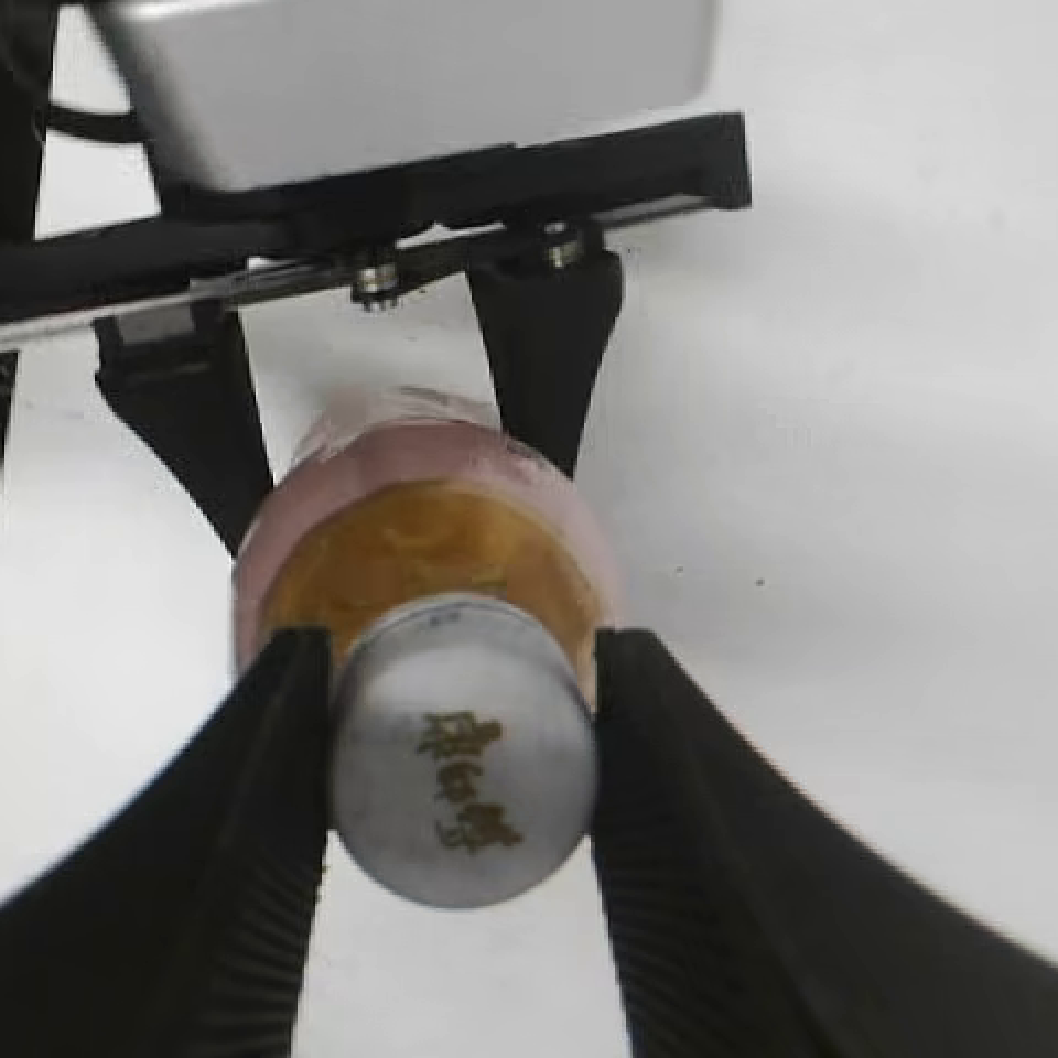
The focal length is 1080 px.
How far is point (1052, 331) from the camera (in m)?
0.345
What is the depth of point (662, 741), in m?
0.092
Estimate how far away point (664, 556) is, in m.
0.336
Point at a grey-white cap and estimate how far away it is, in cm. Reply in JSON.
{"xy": [463, 770], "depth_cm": 10.5}
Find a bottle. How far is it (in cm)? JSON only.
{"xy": [424, 538], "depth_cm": 14.2}
